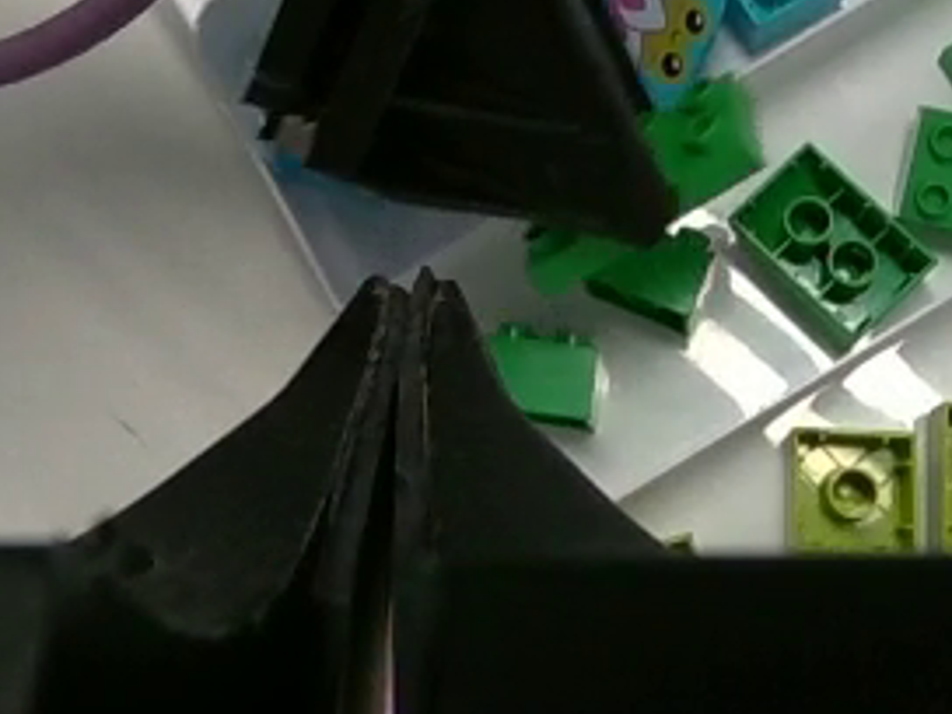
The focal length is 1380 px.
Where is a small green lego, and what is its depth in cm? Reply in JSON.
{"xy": [855, 481], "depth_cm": 36.0}
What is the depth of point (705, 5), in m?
0.39
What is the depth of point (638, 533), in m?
0.09
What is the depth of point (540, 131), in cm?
30.0
